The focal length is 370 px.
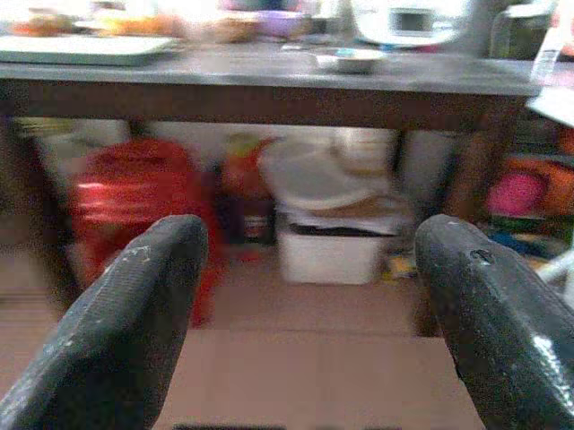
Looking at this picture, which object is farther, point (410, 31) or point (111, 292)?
point (410, 31)

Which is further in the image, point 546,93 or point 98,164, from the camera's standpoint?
point 98,164

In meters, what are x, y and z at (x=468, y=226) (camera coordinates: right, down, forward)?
(0.044, 0.003, 0.089)

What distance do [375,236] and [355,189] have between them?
15.9cm

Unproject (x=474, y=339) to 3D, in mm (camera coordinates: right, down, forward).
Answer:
(36, 24, 69)

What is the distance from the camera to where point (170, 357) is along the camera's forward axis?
7.4cm

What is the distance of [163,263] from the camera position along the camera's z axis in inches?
2.80

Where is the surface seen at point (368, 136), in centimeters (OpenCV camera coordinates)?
(25.9, -25.0, 119.1)

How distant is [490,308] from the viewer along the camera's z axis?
65 mm

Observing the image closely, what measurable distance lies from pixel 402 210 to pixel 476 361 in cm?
107.1

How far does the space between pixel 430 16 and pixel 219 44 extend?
0.550m

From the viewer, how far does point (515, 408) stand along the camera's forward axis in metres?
0.059

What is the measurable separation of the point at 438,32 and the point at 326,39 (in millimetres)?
293

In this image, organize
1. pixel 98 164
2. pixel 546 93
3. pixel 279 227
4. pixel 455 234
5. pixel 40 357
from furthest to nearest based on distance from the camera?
1. pixel 279 227
2. pixel 98 164
3. pixel 546 93
4. pixel 455 234
5. pixel 40 357

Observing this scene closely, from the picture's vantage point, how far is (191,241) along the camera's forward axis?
88 mm

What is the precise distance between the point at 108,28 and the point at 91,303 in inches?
41.64

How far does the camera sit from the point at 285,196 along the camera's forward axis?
1.081 m

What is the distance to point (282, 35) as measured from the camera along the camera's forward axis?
103.9 centimetres

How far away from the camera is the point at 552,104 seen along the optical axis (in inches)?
23.30

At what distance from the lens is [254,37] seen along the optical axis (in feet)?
3.393

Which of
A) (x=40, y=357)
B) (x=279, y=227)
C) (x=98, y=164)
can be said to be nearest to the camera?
(x=40, y=357)

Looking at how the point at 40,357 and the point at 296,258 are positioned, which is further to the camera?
the point at 296,258

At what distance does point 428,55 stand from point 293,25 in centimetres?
37.9
